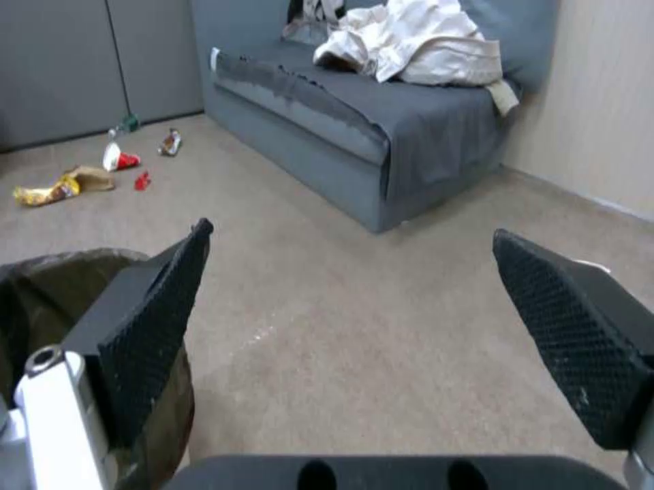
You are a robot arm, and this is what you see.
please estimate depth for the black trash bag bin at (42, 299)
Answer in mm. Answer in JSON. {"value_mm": 435}
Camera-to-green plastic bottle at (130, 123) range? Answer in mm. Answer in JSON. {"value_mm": 1658}
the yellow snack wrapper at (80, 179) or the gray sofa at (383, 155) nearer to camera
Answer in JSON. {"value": "gray sofa"}
